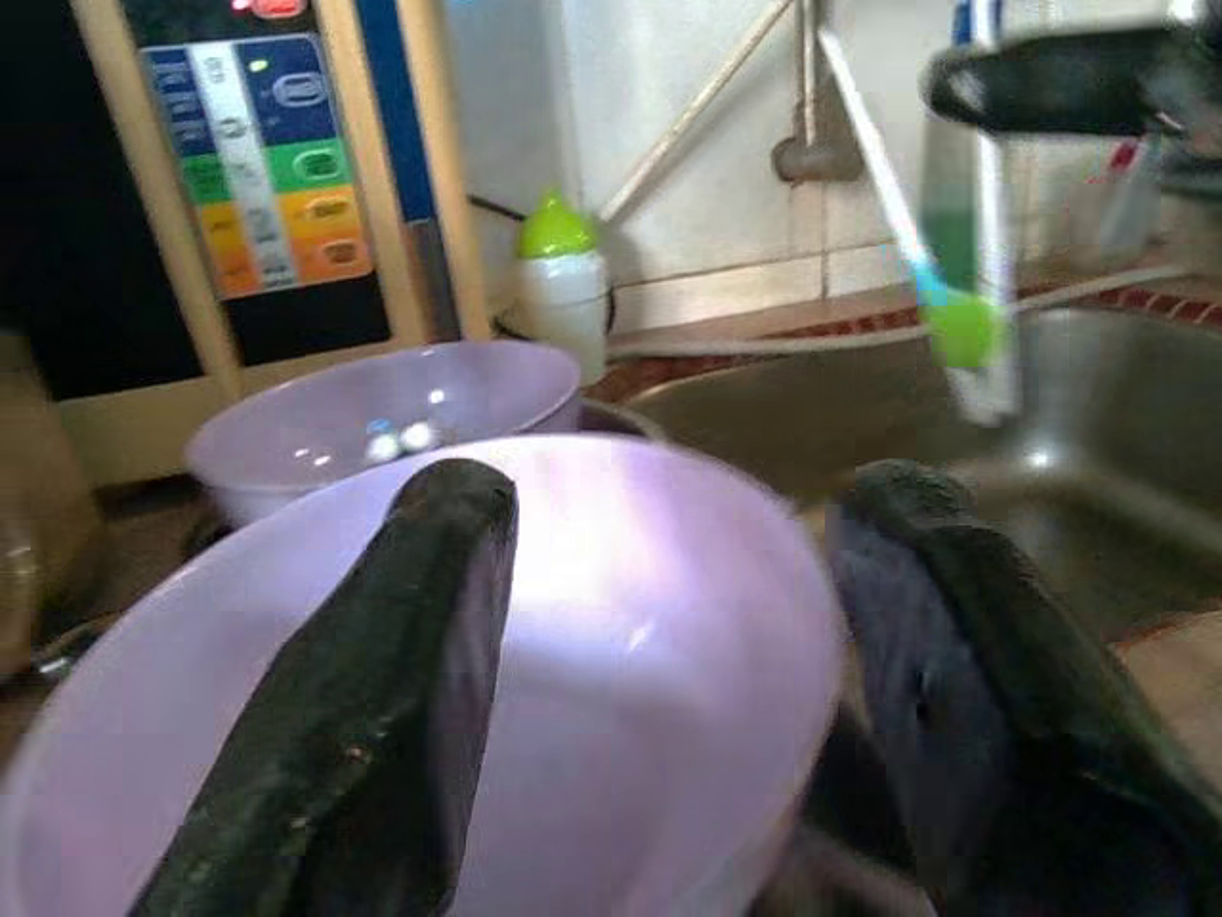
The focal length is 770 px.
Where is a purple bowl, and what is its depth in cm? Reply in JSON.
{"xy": [298, 438], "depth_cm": 31.4}
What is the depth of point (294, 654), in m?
0.063
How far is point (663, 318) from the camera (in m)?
0.586
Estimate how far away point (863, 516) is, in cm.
9.2
